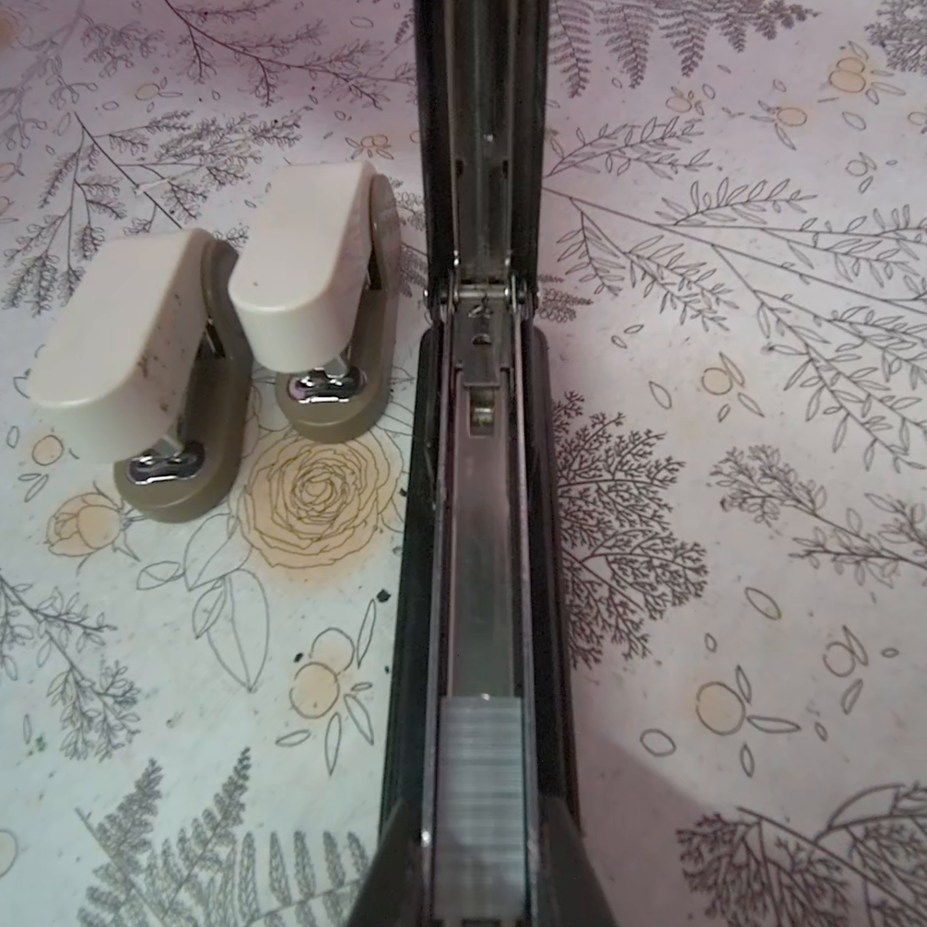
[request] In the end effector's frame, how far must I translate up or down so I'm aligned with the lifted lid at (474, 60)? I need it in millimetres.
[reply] 101 up
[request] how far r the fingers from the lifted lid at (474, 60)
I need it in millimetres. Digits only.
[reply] 125
